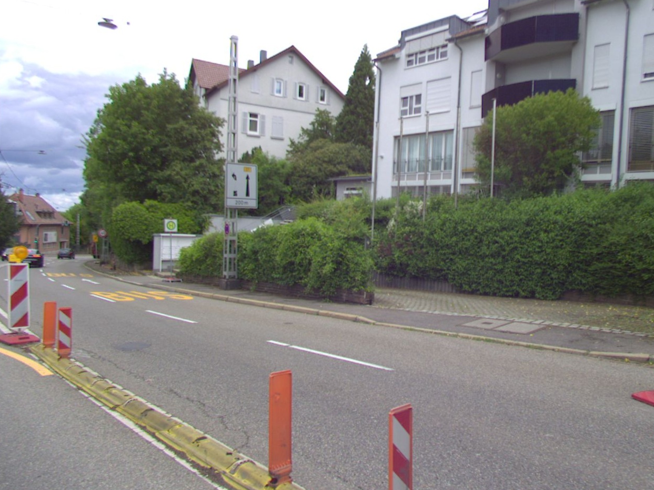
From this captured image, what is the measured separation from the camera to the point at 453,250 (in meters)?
17.4

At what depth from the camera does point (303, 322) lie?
39.4 feet

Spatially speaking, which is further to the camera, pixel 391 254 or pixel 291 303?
pixel 391 254

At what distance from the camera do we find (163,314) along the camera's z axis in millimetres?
13612

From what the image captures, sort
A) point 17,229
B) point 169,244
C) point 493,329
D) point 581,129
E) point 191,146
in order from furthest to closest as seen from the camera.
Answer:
point 17,229
point 191,146
point 169,244
point 581,129
point 493,329

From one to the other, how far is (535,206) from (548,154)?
193 cm

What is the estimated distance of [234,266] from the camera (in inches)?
811

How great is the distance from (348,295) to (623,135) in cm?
1406

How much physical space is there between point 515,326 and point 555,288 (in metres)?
5.69

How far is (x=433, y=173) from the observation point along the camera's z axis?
93.8 feet

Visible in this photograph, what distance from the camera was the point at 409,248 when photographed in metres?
19.4

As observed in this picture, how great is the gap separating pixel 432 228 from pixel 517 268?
389cm

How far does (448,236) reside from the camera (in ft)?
58.4

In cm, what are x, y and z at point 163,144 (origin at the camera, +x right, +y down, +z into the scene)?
(-1052, -634, 3548)

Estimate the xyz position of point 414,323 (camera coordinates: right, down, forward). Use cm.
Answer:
(190, 164, 1126)

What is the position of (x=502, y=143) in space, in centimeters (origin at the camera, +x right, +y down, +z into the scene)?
(595, -337, 1726)

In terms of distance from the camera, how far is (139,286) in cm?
2568

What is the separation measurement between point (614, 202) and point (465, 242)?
15.5 feet

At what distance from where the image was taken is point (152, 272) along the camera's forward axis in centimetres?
3348

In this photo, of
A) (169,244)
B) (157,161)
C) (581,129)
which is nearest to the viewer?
(581,129)

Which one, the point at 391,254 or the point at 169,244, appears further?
the point at 169,244

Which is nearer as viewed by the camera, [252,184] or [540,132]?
[540,132]

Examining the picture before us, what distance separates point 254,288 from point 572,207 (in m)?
10.9
